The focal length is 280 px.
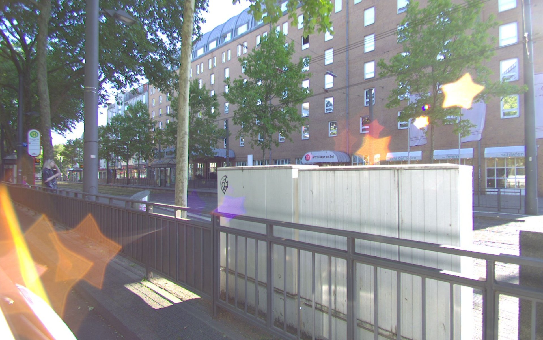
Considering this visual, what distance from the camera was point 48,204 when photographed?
7840 millimetres

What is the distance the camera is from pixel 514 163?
21.8 meters

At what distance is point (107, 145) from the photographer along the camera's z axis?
52810mm

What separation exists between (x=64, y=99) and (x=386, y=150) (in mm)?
27388

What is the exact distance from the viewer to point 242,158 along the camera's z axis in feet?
141

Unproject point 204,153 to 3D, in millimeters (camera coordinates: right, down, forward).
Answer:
(-6958, -1637, 31018)

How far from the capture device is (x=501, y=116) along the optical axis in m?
22.2

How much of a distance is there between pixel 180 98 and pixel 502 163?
26845 millimetres

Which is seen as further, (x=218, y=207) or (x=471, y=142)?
(x=471, y=142)

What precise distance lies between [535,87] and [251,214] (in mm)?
12619

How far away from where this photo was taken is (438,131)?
2497cm

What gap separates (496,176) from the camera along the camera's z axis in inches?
881

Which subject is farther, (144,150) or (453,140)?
(144,150)

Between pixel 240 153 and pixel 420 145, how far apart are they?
26.8m

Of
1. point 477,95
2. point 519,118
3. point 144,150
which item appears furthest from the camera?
point 144,150

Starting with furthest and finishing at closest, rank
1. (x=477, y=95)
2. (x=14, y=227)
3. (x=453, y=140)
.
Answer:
(x=453, y=140), (x=477, y=95), (x=14, y=227)

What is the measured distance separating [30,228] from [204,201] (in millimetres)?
11676

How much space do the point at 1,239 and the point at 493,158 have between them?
29.3m

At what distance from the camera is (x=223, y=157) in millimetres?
25007

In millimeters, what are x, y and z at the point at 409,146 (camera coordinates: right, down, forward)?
(13422, -2079, 26609)

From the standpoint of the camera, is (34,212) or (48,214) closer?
(48,214)

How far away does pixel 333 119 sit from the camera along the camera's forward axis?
32.1 meters

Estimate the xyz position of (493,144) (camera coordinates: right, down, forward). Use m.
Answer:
(17.97, -1.87, 22.45)
